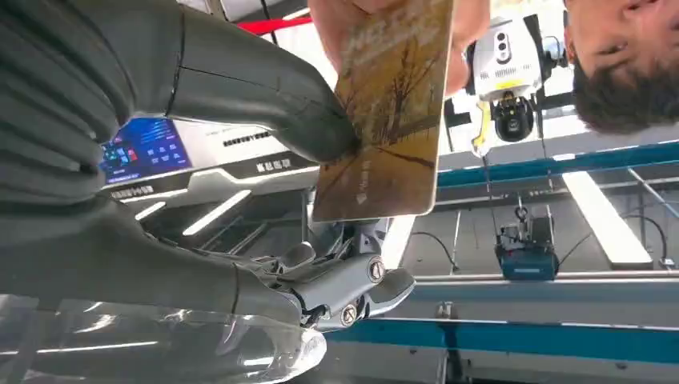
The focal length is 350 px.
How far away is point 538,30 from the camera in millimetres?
1561

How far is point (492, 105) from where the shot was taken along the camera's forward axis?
180.3 cm

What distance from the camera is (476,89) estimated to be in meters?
1.68
